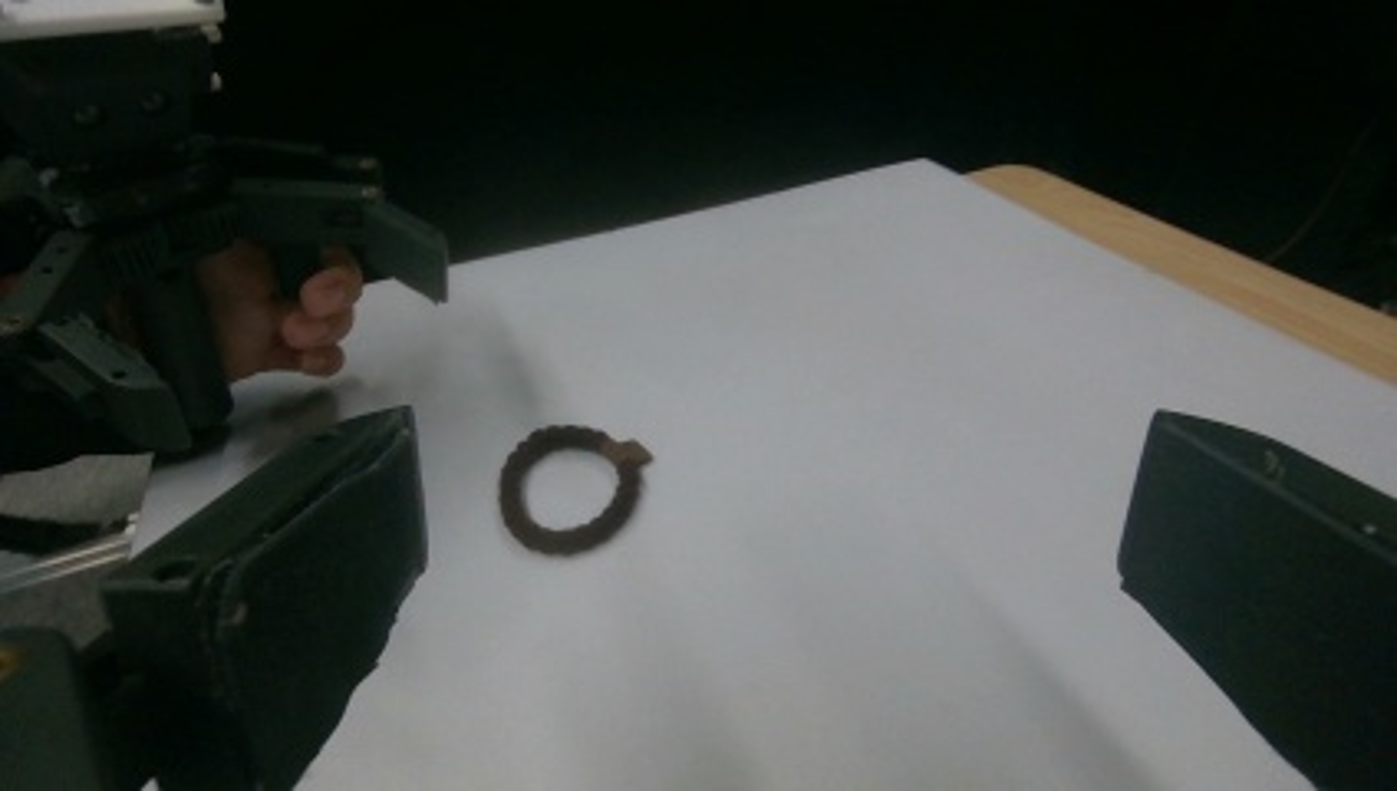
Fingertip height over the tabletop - 126 millimeters
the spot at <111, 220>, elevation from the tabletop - 119 millimeters
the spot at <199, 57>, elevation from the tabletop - 155 millimeters
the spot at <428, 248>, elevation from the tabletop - 96 millimeters
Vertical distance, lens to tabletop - 202 millimeters
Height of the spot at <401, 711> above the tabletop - 0 millimeters
